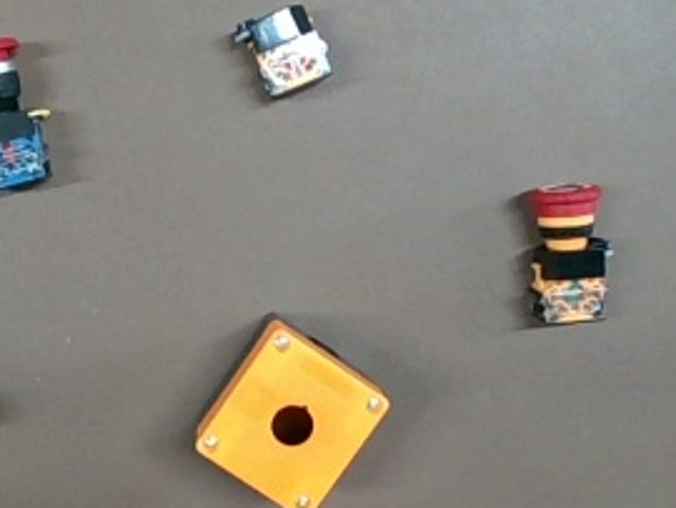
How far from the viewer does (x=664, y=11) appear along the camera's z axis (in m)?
0.57

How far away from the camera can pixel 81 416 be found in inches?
21.40

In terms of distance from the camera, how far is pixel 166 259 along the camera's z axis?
54.2 centimetres

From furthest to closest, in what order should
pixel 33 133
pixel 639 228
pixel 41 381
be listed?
pixel 639 228 > pixel 41 381 > pixel 33 133

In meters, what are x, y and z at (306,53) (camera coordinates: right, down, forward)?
(-0.018, -0.104, 0.515)

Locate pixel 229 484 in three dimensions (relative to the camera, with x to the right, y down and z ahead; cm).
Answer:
(-6.4, 13.5, 55.9)

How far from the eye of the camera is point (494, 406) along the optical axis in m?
0.57

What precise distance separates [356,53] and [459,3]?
0.203 ft

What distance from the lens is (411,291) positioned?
562 mm

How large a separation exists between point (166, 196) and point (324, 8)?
0.13 meters

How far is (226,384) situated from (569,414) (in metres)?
0.20

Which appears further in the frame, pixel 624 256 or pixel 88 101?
pixel 624 256

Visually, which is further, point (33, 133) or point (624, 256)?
point (624, 256)

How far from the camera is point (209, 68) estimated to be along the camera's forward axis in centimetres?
53.6

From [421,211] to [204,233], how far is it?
0.12 meters

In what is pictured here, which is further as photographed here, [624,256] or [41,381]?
[624,256]

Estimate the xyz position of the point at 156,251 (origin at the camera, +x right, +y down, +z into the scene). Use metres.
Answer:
(-0.103, -0.001, 0.541)

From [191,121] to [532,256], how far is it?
0.21 meters

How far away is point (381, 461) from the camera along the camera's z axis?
1.868 feet

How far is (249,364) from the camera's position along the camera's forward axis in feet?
1.63

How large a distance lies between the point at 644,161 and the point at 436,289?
0.445 ft

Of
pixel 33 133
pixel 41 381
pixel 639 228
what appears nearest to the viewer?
pixel 33 133

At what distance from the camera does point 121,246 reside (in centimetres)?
53.8
